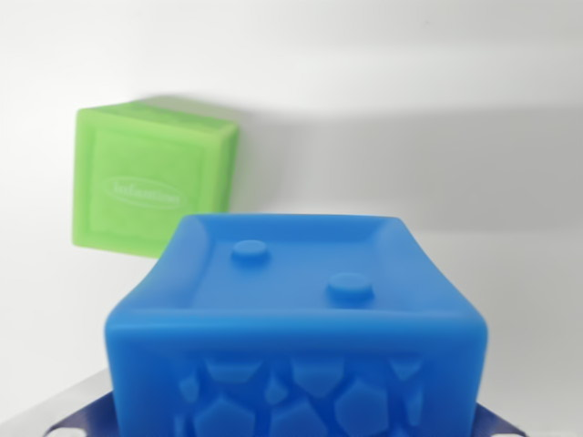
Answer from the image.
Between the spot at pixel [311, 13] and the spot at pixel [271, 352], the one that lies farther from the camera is the spot at pixel [311, 13].
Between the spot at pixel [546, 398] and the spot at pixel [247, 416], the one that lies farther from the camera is the spot at pixel [546, 398].
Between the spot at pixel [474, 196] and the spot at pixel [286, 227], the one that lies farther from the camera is the spot at pixel [474, 196].
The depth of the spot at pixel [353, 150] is 22.9 centimetres.
